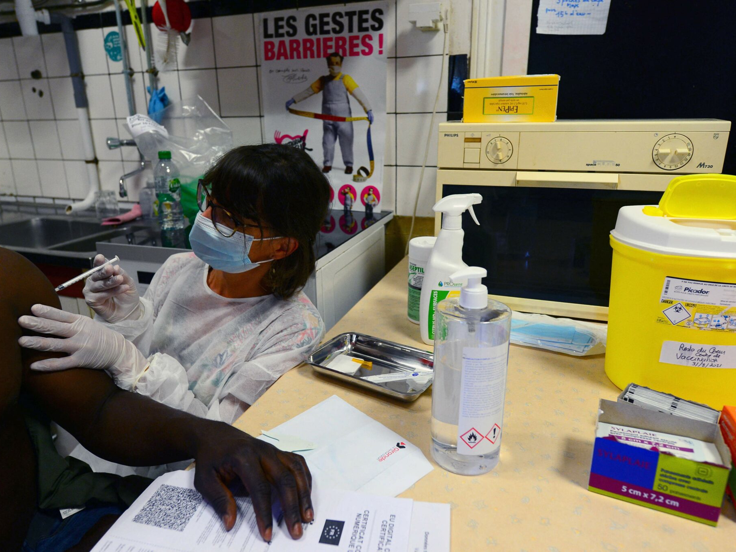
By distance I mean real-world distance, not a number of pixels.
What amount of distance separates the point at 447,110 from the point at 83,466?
56.9 inches

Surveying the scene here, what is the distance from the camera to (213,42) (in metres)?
1.87

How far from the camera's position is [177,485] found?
0.64 m

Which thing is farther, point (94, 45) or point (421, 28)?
point (94, 45)

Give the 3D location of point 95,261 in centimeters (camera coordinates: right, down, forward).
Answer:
(-59, -3, 101)

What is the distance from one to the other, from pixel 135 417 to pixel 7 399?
0.19m

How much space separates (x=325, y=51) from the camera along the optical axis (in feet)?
5.66

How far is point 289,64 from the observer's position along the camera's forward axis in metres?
1.78

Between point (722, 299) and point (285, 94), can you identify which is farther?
point (285, 94)

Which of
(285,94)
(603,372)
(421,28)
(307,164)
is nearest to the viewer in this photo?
(603,372)

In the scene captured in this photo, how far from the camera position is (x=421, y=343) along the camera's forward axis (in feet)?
3.39

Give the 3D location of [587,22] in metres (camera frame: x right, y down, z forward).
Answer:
(0.66, -0.76, 1.40)

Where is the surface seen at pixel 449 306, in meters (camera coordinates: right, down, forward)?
(0.11, 0.04, 0.65)

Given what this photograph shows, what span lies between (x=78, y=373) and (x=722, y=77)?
176cm

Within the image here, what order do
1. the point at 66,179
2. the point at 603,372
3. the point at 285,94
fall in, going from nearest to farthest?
the point at 603,372 < the point at 285,94 < the point at 66,179

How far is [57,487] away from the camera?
0.81 metres

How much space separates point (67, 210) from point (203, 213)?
4.44 feet

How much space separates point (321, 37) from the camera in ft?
5.63

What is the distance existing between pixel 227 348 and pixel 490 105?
84 centimetres

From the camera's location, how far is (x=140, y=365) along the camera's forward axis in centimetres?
95

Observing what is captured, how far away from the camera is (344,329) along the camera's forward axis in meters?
1.10

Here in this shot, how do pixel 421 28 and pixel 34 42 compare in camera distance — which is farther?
pixel 34 42

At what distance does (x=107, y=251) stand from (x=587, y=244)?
140 centimetres
